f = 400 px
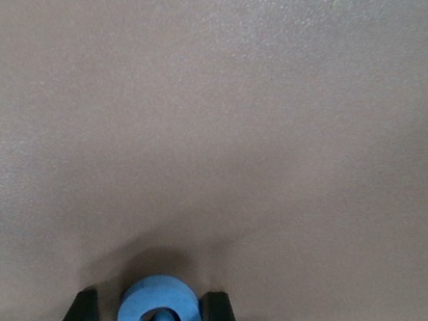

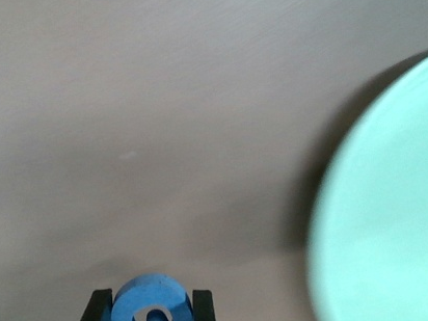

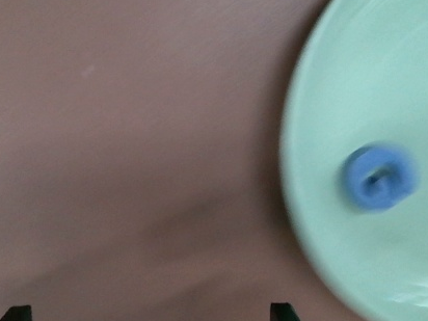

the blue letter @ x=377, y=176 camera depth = 201 mm.
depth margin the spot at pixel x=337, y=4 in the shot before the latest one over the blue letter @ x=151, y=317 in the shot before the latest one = 49 mm.
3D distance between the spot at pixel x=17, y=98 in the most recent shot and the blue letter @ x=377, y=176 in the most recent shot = 178 mm.
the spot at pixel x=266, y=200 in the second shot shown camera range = 209 mm.
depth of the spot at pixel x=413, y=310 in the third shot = 205 mm.
